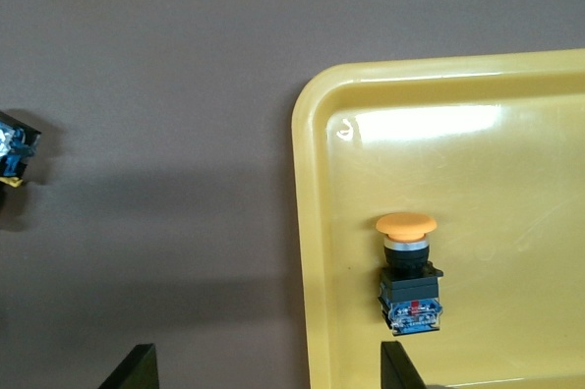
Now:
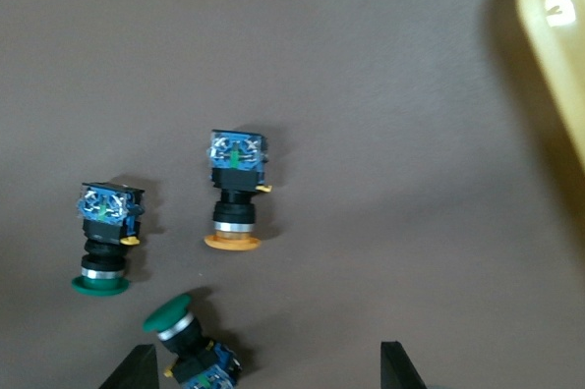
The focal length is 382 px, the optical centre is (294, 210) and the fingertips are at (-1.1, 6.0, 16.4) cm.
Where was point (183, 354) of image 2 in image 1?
out of view
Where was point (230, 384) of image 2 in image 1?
out of view
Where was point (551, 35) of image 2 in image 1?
[314, 148]
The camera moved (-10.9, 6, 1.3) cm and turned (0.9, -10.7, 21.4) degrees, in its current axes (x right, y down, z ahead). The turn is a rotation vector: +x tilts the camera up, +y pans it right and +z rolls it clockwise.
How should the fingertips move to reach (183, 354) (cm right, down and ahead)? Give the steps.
In image 1: out of view, so can't triangulate
Depth by eye ≈ 27.2 cm
Right of the camera = (x − centre x) × depth / focal length = (183 − 294) × 27.2 / 382 = -7.9 cm
Down from the camera = (y − centre y) × depth / focal length = (354 − 210) × 27.2 / 382 = 10.3 cm
From the fingertips = (right, down, depth) − fingertips = (-7.9, 10.3, 27.2) − (-1.1, 6.0, 16.4) = (-6.8, 4.3, 10.8) cm
Between the fingers? no
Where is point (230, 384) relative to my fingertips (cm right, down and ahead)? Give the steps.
In image 1: out of view, so can't triangulate
Depth by eye ≈ 27.2 cm
Right of the camera = (x − centre x) × depth / focal length = (230 − 294) × 27.2 / 382 = -4.6 cm
Down from the camera = (y − centre y) × depth / focal length = (384 − 210) × 27.2 / 382 = 12.4 cm
From the fingertips = (right, down, depth) − fingertips = (-4.6, 12.4, 27.2) − (-1.1, 6.0, 16.4) = (-3.5, 6.4, 10.8) cm
Between the fingers? no
